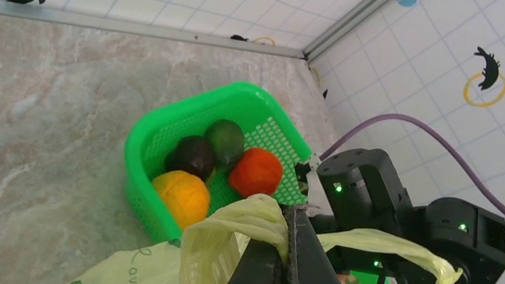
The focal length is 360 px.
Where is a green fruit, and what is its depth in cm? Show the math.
Position in the image: (224, 134)
Edge pixels: (219, 121), (236, 161)
Size in the image = √((236 − 219)² + (161 − 121)²) = 43 px
Physical size ≈ 6.1 cm
Depth = focal length × physical size / size in the image = 360 × 6.1 / 43 = 51.1 cm
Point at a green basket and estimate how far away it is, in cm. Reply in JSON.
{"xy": [244, 104], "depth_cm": 53.2}
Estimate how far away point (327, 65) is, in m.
0.94
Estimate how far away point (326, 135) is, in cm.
78.8
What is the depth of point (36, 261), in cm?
33.4
